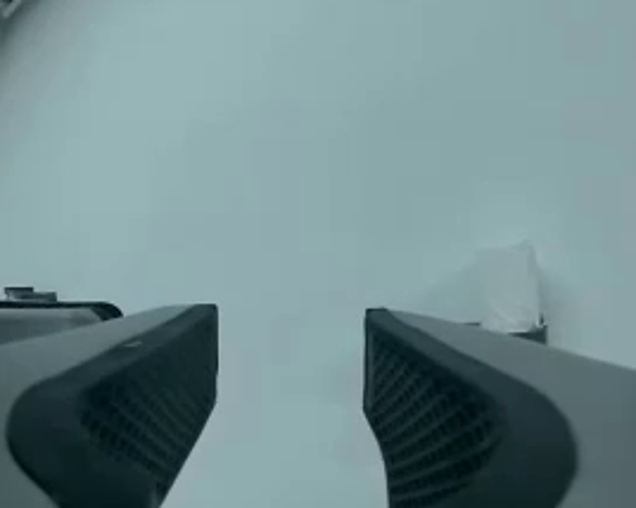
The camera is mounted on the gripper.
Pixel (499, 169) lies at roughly 45.8 centimeters from the camera.
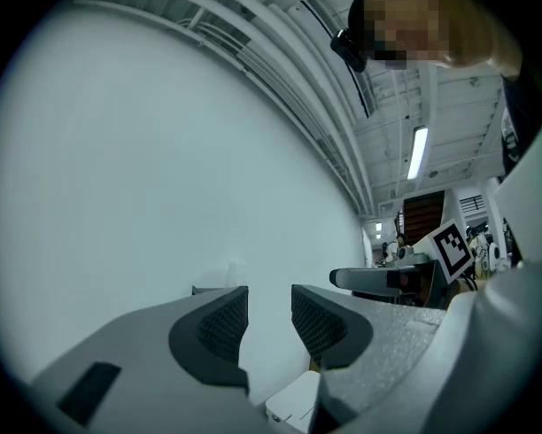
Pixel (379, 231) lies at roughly 524.0 centimeters from the camera.
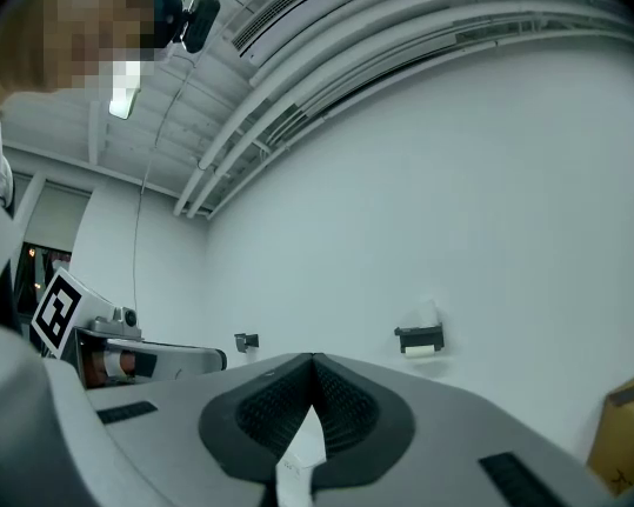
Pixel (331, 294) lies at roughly 90.3 centimeters from the camera.
